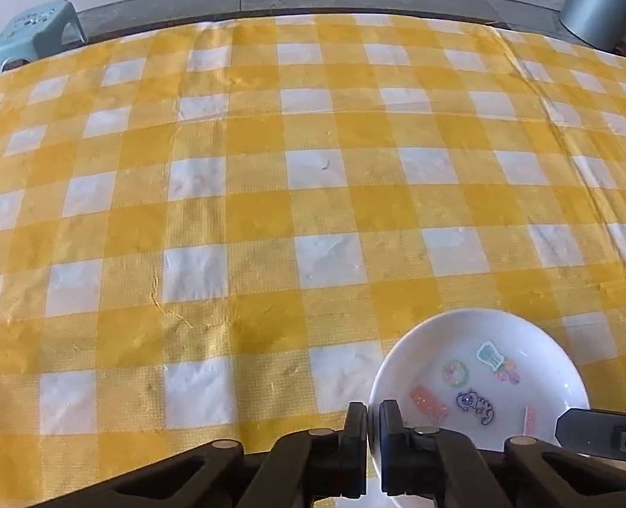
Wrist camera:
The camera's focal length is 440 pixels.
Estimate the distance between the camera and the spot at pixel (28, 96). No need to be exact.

11 inches

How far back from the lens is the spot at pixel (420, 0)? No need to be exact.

46 inches

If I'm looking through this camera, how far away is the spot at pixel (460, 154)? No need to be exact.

10 inches

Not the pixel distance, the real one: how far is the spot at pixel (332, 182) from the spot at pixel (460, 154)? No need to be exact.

3 inches

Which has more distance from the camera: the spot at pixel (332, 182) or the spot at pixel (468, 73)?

The spot at pixel (468, 73)

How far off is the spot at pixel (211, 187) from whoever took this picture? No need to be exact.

9 inches

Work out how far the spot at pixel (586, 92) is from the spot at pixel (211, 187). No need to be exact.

12 inches

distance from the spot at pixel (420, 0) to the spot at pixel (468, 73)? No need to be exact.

43 inches

